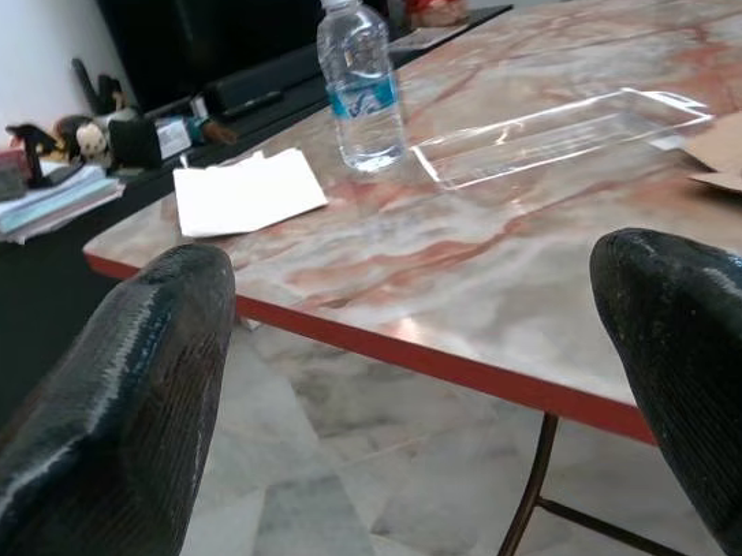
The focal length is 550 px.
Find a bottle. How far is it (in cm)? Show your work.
Pixel: (361, 78)
Endpoints: (326, 82), (392, 70)
Apparent size = √((392 - 326)² + (82 - 70)²) = 67 px
Actual size ≈ 5.3 cm
Distance from the camera = focal length · actual size / apparent size = 550 · 5.3 / 67 = 43.5 cm
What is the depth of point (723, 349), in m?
0.06
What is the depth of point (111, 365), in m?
0.06
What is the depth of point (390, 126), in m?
0.45
